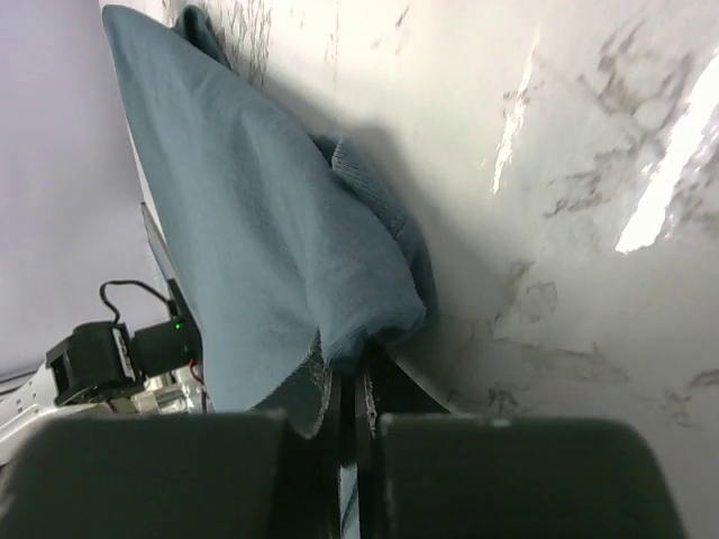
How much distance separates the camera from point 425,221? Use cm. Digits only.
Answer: 11.2
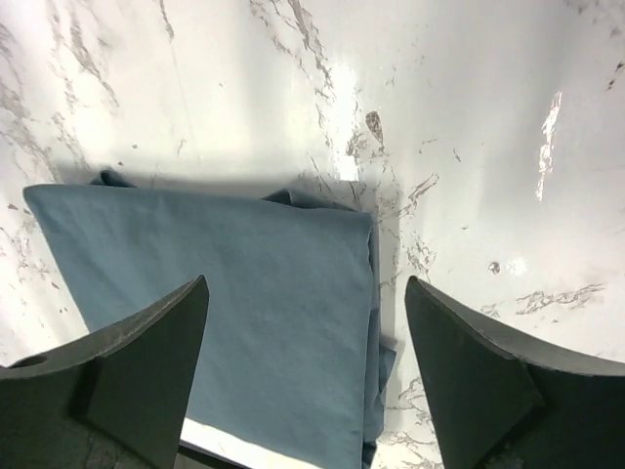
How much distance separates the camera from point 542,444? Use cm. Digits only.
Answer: 6.5
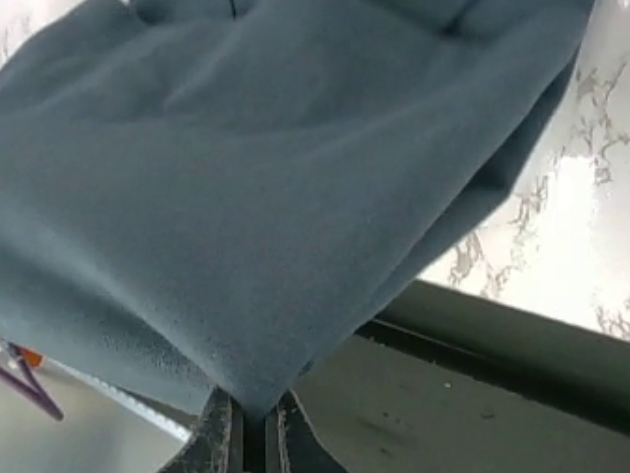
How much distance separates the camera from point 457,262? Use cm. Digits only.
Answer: 32.4
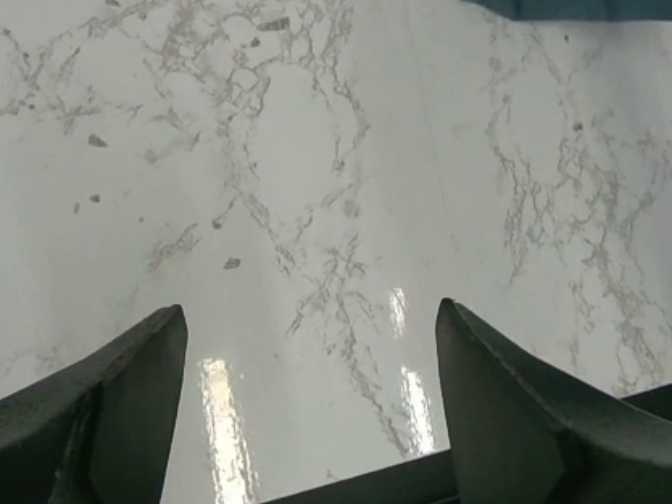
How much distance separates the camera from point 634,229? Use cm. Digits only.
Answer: 55.6
